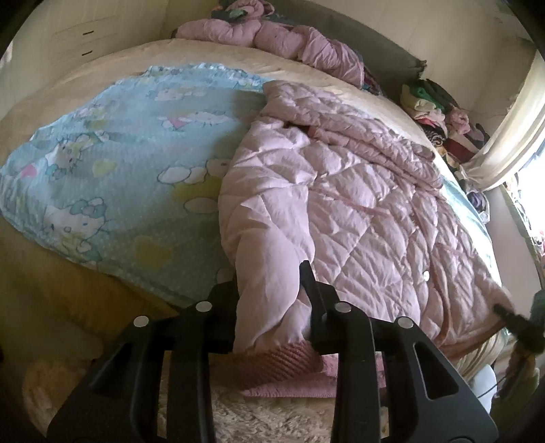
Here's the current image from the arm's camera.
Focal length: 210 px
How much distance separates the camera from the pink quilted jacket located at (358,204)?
I'd say 24.5 cm.

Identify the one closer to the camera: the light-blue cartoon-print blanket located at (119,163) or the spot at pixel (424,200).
Looks like the light-blue cartoon-print blanket located at (119,163).

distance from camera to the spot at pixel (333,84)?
Estimated at 93.9 cm.

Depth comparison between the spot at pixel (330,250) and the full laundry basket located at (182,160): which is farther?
I don't see a full laundry basket.

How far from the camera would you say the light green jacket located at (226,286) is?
I don't see a light green jacket.

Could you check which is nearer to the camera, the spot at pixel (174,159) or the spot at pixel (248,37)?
The spot at pixel (174,159) is closer.

